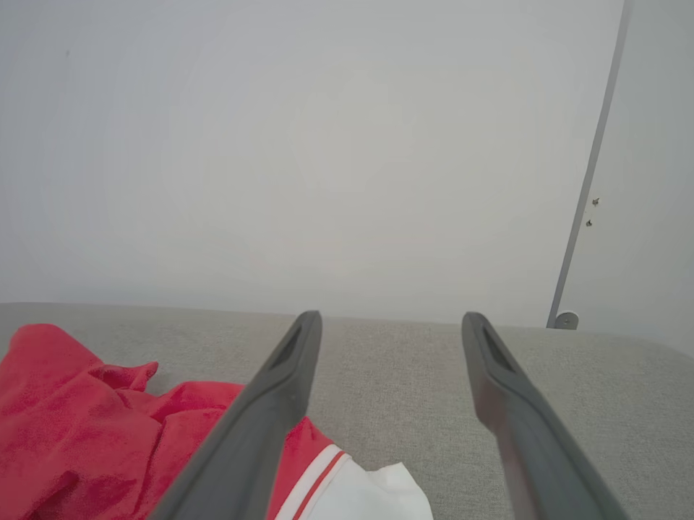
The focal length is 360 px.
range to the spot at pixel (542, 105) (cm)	46.6
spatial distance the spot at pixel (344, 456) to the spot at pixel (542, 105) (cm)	49.2
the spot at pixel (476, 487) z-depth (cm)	25.4
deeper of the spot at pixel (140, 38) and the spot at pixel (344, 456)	spot at pixel (140, 38)
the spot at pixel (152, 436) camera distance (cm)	25.9
